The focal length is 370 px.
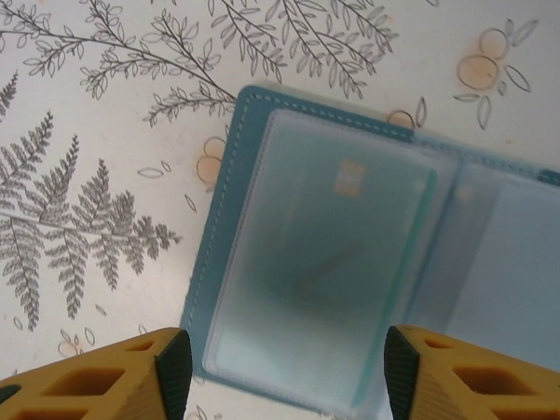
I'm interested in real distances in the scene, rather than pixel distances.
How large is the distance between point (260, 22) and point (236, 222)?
0.07 m

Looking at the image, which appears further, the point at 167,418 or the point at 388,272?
the point at 388,272

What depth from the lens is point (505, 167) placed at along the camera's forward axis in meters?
0.12

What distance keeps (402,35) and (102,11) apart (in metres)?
0.10

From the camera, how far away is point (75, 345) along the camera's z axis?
143mm

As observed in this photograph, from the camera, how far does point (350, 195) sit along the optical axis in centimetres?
12.0

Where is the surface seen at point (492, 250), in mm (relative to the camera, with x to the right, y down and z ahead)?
(70, 13, 119)

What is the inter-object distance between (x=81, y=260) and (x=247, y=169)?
0.07m

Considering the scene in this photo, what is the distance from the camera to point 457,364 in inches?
2.75

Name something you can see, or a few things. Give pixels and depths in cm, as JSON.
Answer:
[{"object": "open card holder", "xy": [215, 241], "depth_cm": 12.7}]

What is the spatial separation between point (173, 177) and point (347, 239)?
0.07 metres

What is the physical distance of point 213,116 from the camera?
5.07 inches

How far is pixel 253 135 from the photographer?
4.80 inches

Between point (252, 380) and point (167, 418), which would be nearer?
point (167, 418)

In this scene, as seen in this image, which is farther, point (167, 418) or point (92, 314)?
point (92, 314)

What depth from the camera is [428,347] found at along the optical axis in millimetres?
77

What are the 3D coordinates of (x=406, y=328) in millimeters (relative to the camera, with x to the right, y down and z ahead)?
(31, 29, 88)

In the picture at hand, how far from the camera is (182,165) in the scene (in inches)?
5.18
